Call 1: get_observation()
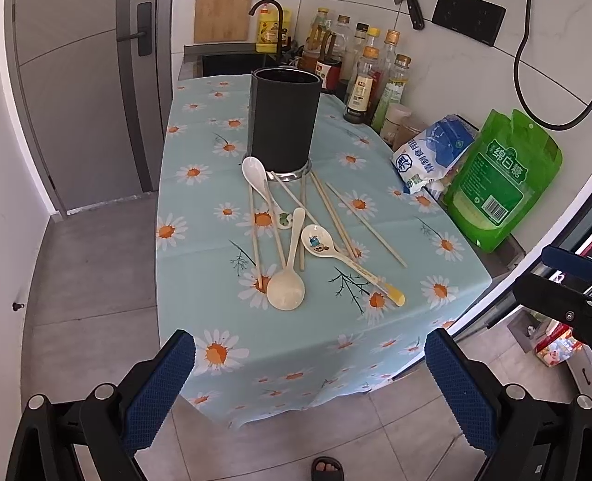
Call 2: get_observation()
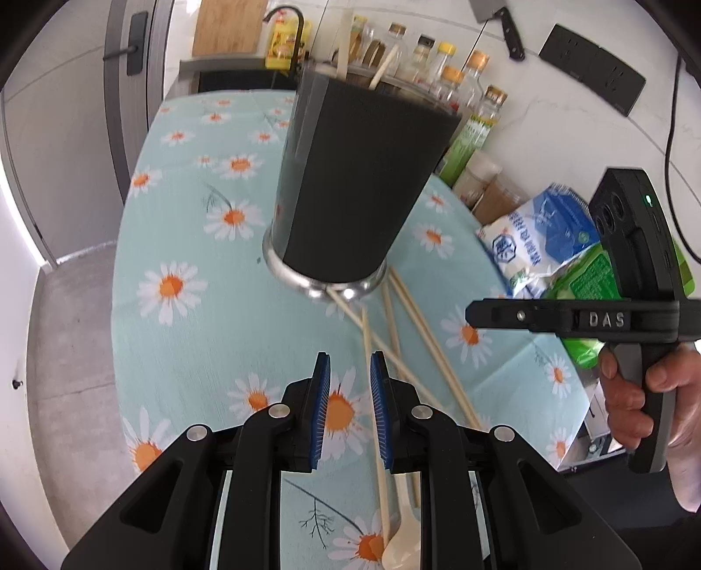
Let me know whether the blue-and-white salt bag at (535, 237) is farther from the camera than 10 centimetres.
yes
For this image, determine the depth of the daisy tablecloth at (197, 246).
The daisy tablecloth at (197, 246) sits 21.3 centimetres from the camera.
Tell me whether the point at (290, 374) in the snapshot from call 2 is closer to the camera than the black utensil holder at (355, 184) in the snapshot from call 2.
no
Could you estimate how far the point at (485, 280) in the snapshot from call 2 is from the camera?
The distance from the camera to the point at (485, 280) in the snapshot from call 2 is 30.7 centimetres.
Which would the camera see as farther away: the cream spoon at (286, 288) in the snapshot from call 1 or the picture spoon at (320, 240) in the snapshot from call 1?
Of the cream spoon at (286, 288) in the snapshot from call 1 and the picture spoon at (320, 240) in the snapshot from call 1, the one with the larger depth is the picture spoon.
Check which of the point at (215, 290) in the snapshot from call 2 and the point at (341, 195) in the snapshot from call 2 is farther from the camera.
Of the pair the point at (215, 290) in the snapshot from call 2 and the point at (341, 195) in the snapshot from call 2, the one farther out is the point at (215, 290) in the snapshot from call 2.
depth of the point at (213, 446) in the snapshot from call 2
Along the camera's viewing axis, the point at (213, 446) in the snapshot from call 2 is 6.3 centimetres out.
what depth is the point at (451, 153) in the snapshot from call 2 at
The point at (451, 153) in the snapshot from call 2 has a depth from the camera of 39.2 centimetres.
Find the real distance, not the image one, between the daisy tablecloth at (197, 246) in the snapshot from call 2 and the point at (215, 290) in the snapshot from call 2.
The real-world distance between the daisy tablecloth at (197, 246) in the snapshot from call 2 and the point at (215, 290) in the snapshot from call 2 is approximately 5.3 centimetres.
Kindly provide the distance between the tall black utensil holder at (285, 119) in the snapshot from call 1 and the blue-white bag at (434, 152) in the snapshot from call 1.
The actual distance between the tall black utensil holder at (285, 119) in the snapshot from call 1 and the blue-white bag at (434, 152) in the snapshot from call 1 is close to 28.6 centimetres.
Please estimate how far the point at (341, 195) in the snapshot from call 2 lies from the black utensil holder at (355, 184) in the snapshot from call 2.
Between the point at (341, 195) in the snapshot from call 2 and the black utensil holder at (355, 184) in the snapshot from call 2, the distance is 1.2 centimetres.
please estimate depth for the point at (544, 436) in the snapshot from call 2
Measured from the camera, the point at (544, 436) in the snapshot from call 2 is 20.2 centimetres away.
